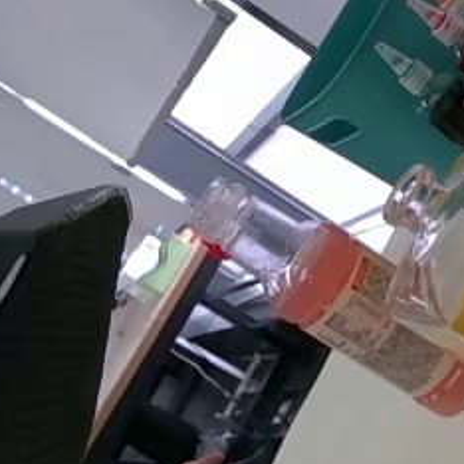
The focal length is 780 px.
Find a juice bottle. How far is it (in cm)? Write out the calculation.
Location: (324, 284)
Endpoints: (316, 335), (368, 250)
Apparent span = √((368 - 316)² + (335 - 250)²) = 100 px
Physical span ≈ 5.5 cm
Depth = focal length · physical span / apparent span = 780 · 5.5 / 100 = 42.9 cm
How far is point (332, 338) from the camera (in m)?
0.437
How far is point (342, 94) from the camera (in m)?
0.607
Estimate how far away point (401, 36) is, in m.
0.602
